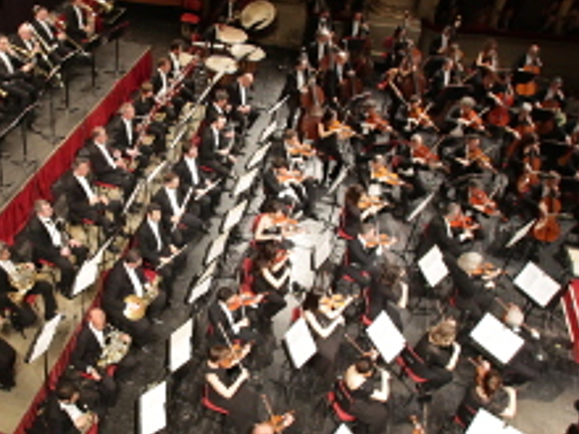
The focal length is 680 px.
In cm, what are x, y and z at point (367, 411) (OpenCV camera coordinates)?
(72, 193, 686)

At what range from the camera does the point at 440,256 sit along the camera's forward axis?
8787 millimetres

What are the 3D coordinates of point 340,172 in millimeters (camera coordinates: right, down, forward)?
(770, -738, 11571)

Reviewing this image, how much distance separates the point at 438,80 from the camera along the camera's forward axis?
14084mm

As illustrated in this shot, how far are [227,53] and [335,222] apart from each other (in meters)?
4.24

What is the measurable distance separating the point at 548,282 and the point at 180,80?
6310mm

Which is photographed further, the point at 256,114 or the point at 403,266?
the point at 256,114

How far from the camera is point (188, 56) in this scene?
466 inches

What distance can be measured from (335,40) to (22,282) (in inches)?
389

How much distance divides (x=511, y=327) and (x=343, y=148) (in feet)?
15.6

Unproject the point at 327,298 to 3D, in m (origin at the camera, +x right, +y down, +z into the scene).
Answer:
(0.38, 0.94, 7.90)

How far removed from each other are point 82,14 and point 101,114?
1950 millimetres

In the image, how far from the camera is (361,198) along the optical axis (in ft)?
30.2

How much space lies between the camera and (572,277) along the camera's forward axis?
10566 mm

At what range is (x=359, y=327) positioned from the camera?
8430mm

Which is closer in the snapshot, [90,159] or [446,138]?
[90,159]

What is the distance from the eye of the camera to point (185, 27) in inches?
625

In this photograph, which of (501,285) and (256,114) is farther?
(256,114)

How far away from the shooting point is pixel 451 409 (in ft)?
27.5

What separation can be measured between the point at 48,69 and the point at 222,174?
370 cm

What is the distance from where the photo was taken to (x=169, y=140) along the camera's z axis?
35.2 feet
